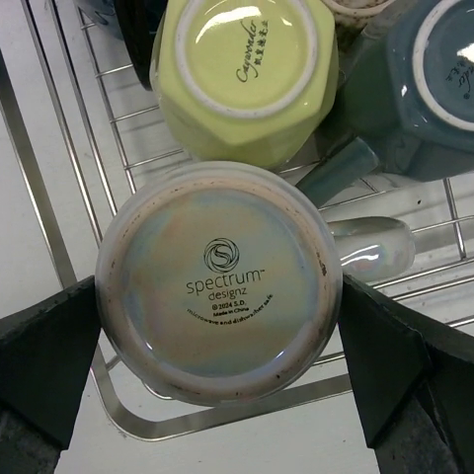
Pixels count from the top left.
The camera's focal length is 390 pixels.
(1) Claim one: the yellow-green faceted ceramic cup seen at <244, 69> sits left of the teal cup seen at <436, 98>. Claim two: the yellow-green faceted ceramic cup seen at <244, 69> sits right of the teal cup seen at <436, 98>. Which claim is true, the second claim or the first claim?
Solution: the first claim
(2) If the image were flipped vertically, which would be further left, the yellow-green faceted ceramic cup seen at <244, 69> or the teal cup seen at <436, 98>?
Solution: the yellow-green faceted ceramic cup
